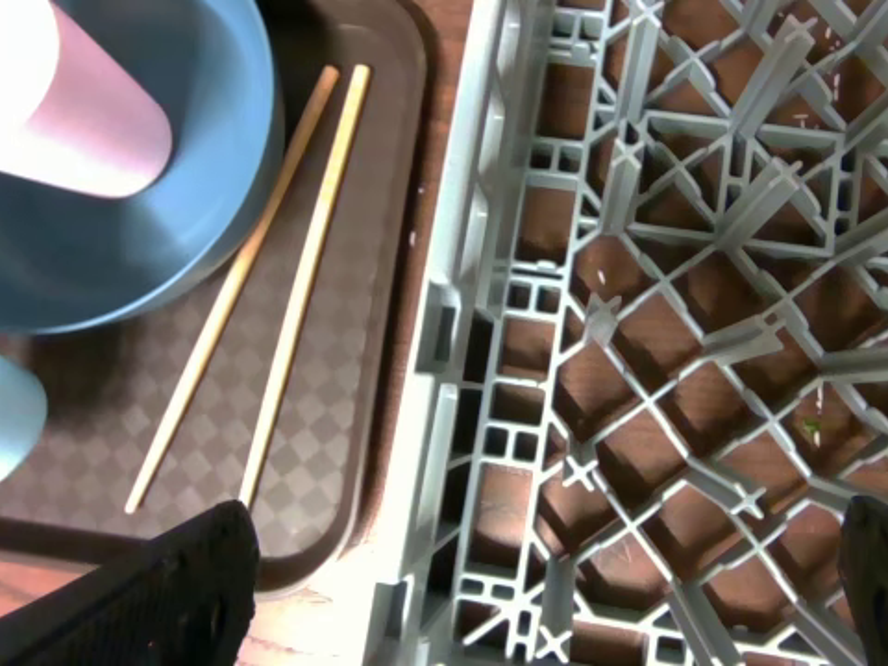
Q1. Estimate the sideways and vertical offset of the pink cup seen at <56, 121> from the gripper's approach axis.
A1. left 18.7 centimetres; up 4.9 centimetres

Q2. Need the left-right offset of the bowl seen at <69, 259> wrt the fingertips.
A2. left 23.8 centimetres

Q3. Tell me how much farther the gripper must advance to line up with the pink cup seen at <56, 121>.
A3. 17.1 centimetres

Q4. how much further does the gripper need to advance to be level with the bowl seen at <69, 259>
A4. 21.7 centimetres

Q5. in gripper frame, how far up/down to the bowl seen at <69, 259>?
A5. down 2.2 centimetres

